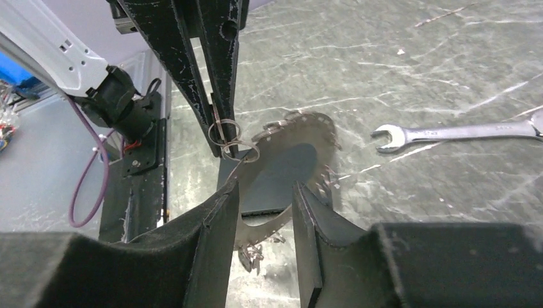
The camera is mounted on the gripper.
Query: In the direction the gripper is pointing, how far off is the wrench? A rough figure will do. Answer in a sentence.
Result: The forward distance from the fingertips along the approach axis to the wrench is 152 mm.
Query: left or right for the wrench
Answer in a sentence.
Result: In this image, the wrench sits on the gripper's right.
